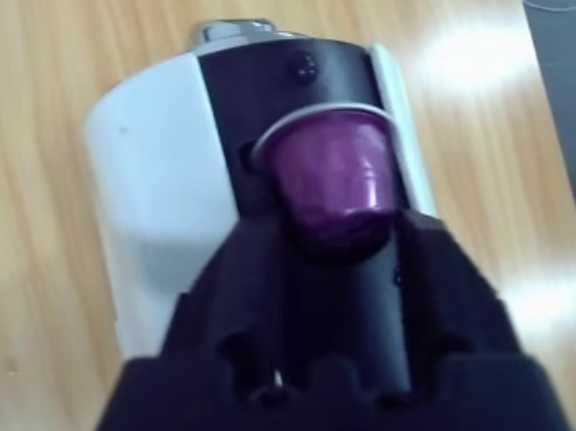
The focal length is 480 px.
**Where in the image can you see the small purple coffee capsule?**
(335, 165)

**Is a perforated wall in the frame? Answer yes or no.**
no

